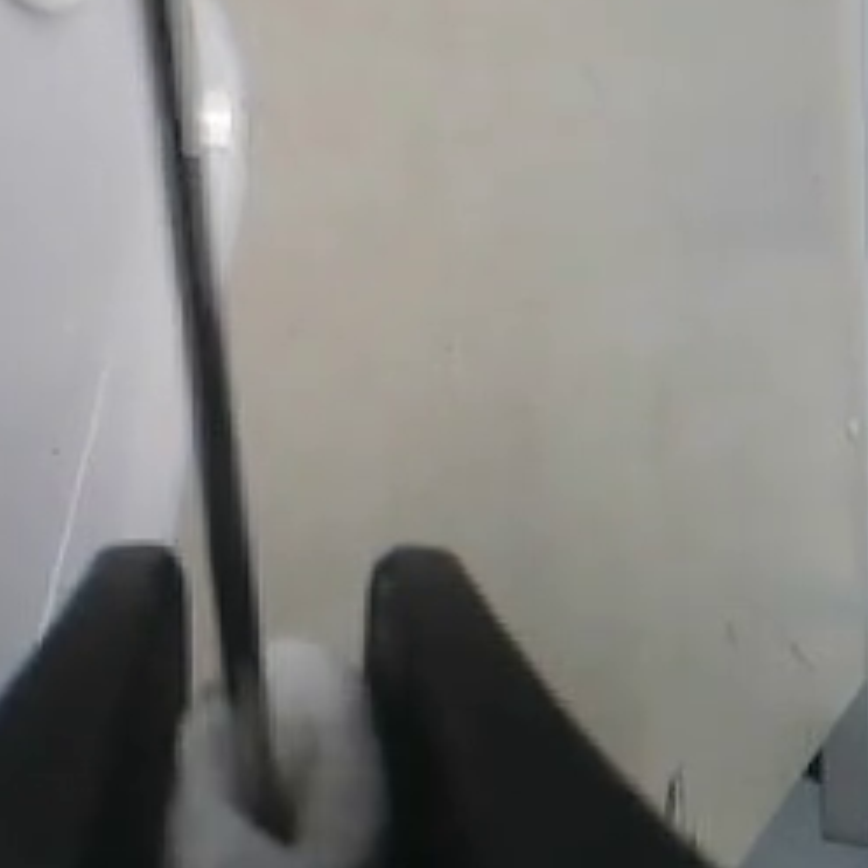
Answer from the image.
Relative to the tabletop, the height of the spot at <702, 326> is 0 cm.
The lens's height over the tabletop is 17 cm.
